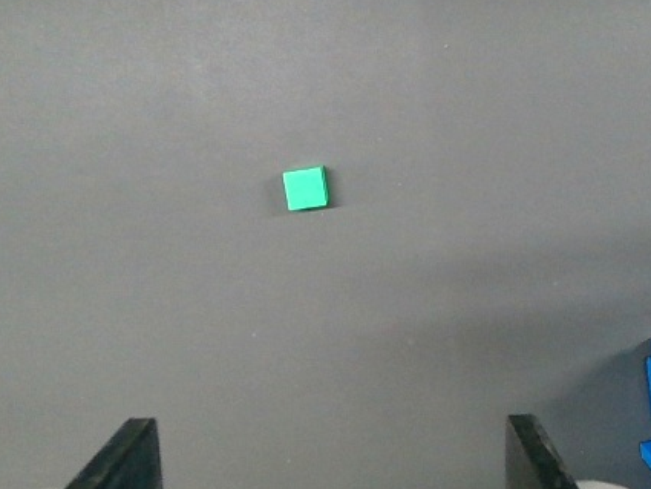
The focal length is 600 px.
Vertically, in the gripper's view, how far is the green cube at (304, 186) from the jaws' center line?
Up by 7.0cm

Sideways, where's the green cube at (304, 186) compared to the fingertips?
Left by 5.3cm

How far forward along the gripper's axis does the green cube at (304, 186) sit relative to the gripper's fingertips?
About 38.6cm

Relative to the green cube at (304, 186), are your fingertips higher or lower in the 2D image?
Lower

